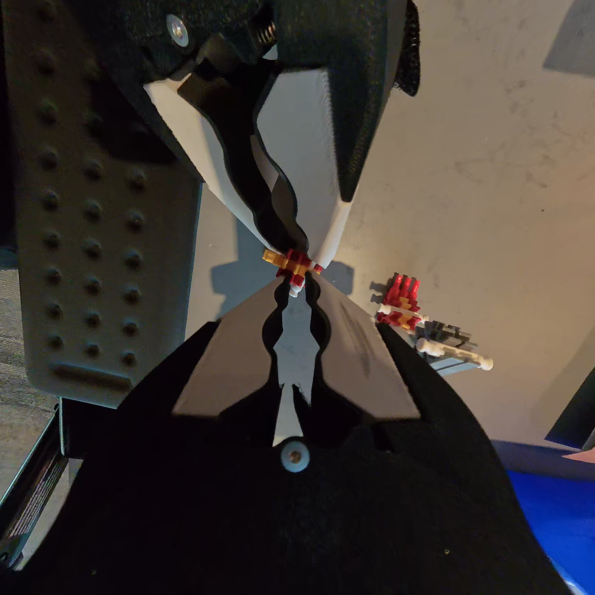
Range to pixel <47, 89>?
4.9 inches
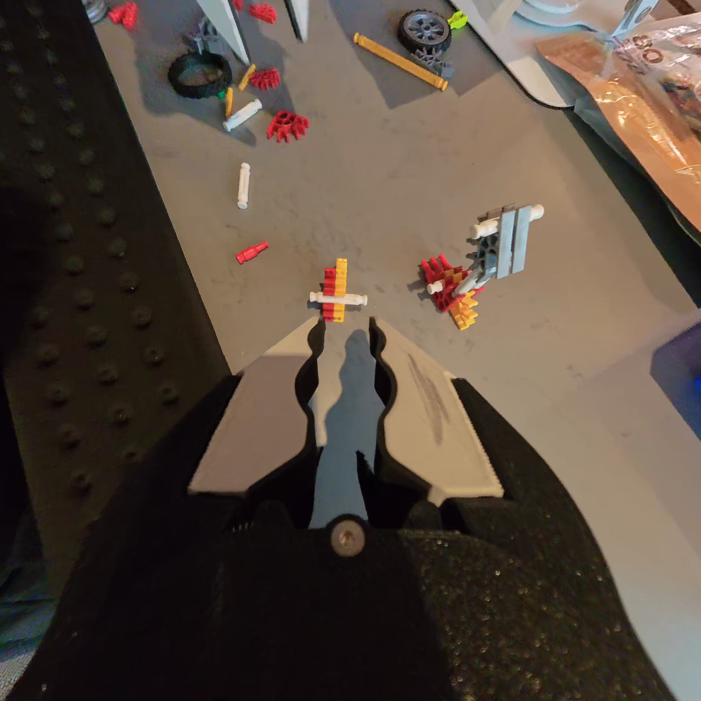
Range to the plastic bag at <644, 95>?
8.9 inches
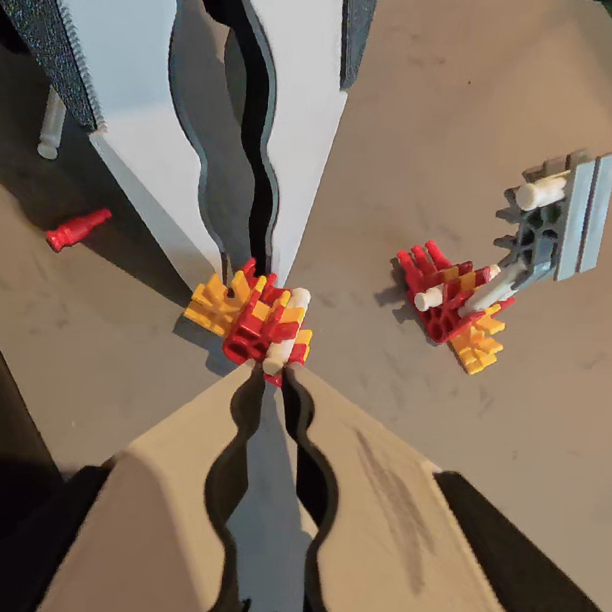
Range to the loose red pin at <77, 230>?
6.9 inches
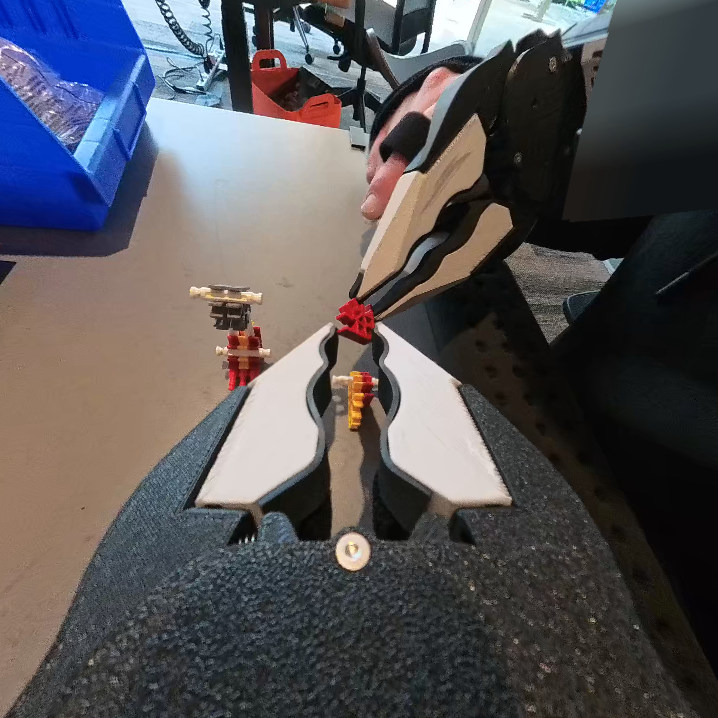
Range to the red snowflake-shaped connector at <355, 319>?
5.8 inches
